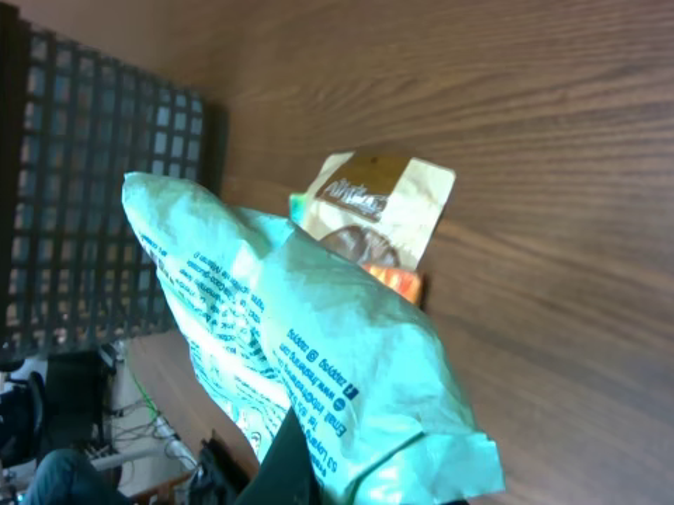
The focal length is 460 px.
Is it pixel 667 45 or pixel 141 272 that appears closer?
pixel 667 45

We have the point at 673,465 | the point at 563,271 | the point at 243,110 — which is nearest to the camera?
the point at 673,465

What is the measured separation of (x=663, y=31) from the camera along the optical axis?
258 mm

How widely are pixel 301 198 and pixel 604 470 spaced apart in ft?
1.133

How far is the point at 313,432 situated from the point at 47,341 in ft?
1.922

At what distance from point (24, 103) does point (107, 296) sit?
236 mm

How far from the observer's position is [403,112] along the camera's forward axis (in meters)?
0.414

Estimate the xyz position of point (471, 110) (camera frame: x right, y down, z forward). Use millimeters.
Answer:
(108, -114, 358)

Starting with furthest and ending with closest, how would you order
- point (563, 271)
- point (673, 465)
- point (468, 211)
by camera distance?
point (468, 211) → point (563, 271) → point (673, 465)

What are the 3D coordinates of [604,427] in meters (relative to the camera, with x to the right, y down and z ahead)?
(0.166, 0.108, 0.270)

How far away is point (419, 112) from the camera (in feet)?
1.309

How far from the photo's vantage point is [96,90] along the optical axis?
541 mm

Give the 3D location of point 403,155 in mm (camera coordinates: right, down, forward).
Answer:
(61, -88, 410)

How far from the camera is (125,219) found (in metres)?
0.590

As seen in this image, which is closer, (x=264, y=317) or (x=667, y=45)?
(x=264, y=317)

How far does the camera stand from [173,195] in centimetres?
11.2

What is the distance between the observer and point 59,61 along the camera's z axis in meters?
0.511

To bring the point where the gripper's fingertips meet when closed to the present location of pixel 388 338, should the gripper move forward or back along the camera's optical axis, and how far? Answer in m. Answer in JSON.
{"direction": "back", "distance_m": 0.018}

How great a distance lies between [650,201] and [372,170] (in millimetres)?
215

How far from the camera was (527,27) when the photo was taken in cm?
32.4

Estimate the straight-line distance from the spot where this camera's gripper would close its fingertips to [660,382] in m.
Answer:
0.241

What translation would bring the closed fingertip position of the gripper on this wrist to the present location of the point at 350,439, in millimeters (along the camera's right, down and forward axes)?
(-4, -6, -26)

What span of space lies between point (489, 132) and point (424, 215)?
0.272 ft

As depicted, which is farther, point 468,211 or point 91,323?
point 91,323

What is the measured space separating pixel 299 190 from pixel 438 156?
19.8 centimetres

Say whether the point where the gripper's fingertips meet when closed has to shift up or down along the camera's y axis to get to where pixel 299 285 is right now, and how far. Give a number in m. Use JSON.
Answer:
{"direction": "up", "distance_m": 0.028}

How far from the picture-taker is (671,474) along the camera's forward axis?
24.1 cm
